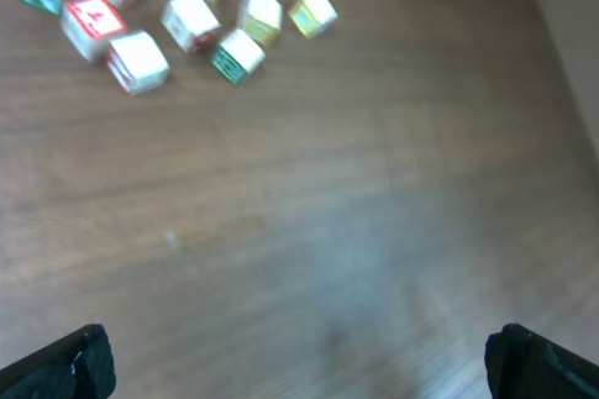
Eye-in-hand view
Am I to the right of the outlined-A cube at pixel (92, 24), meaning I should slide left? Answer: Yes
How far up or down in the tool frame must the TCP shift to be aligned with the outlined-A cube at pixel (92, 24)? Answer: 6.2 centimeters up
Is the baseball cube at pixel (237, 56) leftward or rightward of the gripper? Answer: Left
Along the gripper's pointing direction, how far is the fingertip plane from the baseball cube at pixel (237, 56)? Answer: 29.9 centimeters
